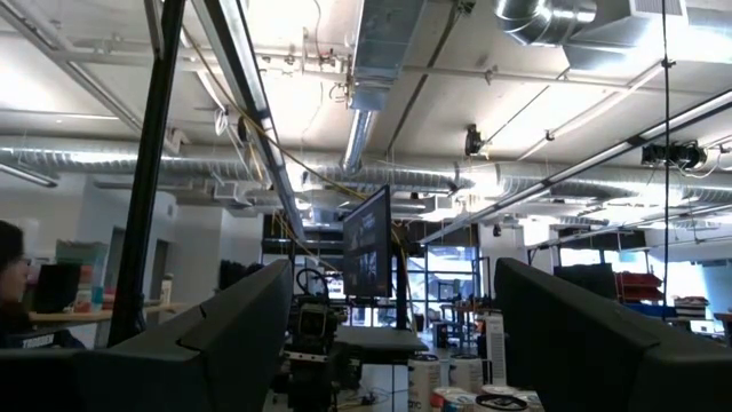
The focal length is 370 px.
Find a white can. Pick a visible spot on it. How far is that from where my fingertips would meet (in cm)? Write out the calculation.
Where the fingertips would meet: at (398, 270), depth ≈ 10.9 cm
White can: at (423, 365), depth ≈ 63.0 cm
Ahead = object depth - fingertip depth = 63.0 - 10.9 = 52.1 cm
Right of the fingertips ≈ 9.3 cm
Down from the fingertips ≈ 25.1 cm
Total distance = sqrt(ahead^2 + right^2 + down^2) = sqrt(52.1^2 + 9.3^2 + 25.1^2) = 58.6 cm
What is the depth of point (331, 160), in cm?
424.8
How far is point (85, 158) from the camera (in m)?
3.945
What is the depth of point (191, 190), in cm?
507.0
